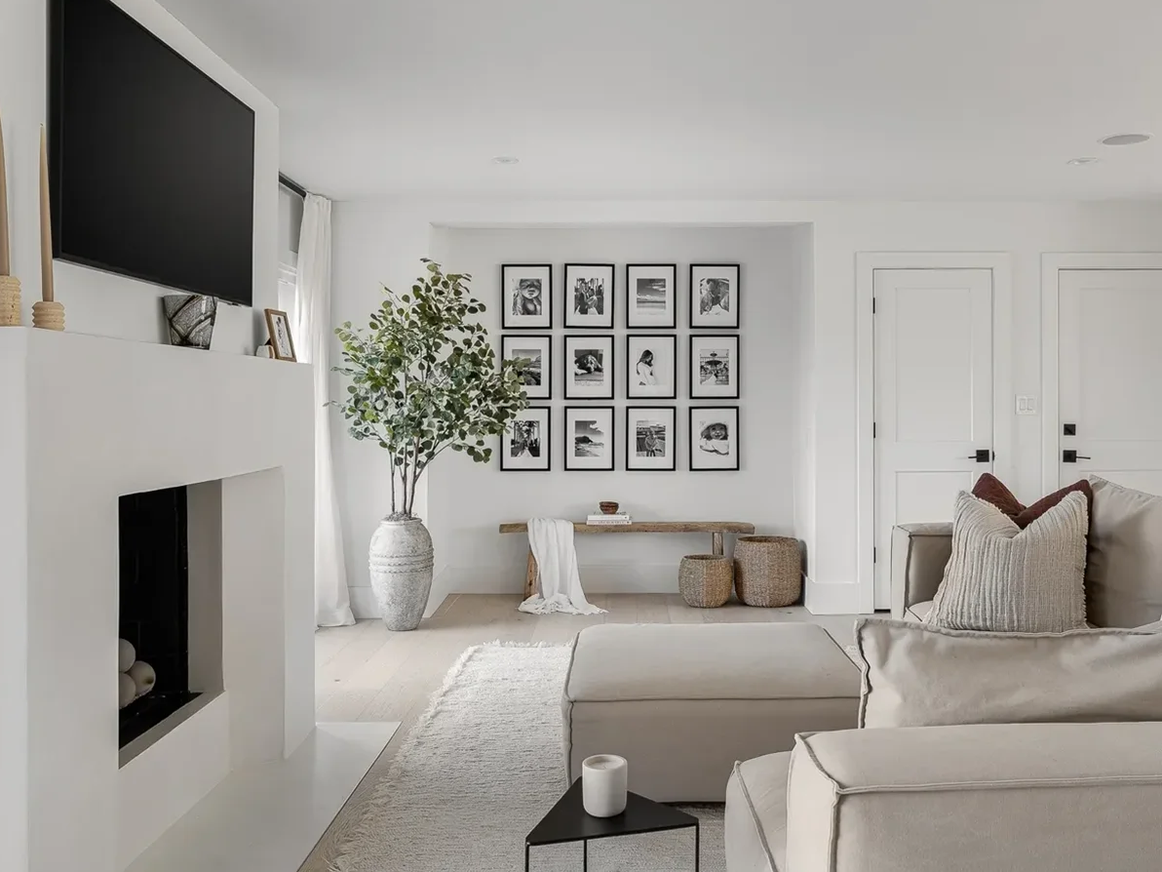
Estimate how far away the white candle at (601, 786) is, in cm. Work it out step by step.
Opposite edges: (604, 754), (604, 818)
True size ≈ 13.1 cm
Apparent size = 818 − 754 = 64 px
Focal length ≈ 1010 px
Depth = focal length × true size ÷ apparent size = 1010 × 13.1 ÷ 64 = 206.7 cm
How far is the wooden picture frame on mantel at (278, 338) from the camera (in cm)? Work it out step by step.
Opposite edges: (273, 308), (283, 360)
True size ≈ 18.5 cm
Apparent size = √((283 − 273)² + (360 − 308)²) = 53 px
Depth = focal length × true size ÷ apparent size = 1010 × 18.5 ÷ 53 = 352.5 cm
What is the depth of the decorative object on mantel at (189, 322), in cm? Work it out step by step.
Opposite edges: (162, 314), (216, 314)
True size ≈ 14.7 cm
Apparent size = 216 − 162 = 54 px
Depth = focal length × true size ÷ apparent size = 1010 × 14.7 ÷ 54 = 274.9 cm
